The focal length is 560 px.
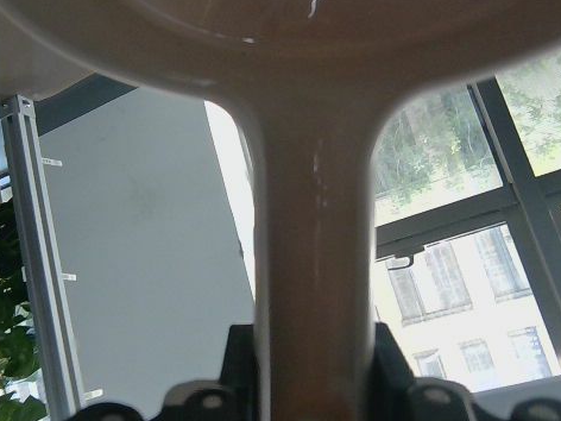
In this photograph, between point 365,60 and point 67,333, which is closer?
point 365,60

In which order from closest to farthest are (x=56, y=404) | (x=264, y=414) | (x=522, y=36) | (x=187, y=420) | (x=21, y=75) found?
(x=187, y=420) < (x=264, y=414) < (x=522, y=36) < (x=56, y=404) < (x=21, y=75)

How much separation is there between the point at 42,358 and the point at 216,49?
2.118 feet

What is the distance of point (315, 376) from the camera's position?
137 millimetres

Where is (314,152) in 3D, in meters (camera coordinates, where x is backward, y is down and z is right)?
(-0.143, -0.015, 0.009)

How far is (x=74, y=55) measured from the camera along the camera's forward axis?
153 millimetres

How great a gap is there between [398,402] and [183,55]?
4.45 inches

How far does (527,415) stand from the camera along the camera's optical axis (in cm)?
10.1

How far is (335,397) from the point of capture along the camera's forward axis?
136 mm

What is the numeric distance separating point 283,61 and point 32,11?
7.0 centimetres

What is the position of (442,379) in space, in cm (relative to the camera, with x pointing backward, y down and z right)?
(-11.2, 3.4, 3.3)

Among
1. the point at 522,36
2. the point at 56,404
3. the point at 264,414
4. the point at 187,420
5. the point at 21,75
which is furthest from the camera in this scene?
the point at 21,75

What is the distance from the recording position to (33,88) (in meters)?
0.793

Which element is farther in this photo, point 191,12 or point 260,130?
point 191,12

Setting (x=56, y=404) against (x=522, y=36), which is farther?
(x=56, y=404)

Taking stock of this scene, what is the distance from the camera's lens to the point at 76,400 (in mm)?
697

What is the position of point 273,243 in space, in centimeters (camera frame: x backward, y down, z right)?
(-14.1, 0.8, -0.2)

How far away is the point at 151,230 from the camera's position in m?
2.002

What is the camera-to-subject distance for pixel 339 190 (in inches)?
5.57

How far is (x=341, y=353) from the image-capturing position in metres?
0.137

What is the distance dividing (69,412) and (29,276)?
0.600 ft

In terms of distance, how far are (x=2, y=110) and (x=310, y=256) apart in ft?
2.566

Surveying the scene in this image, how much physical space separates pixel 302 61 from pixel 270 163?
0.038 m
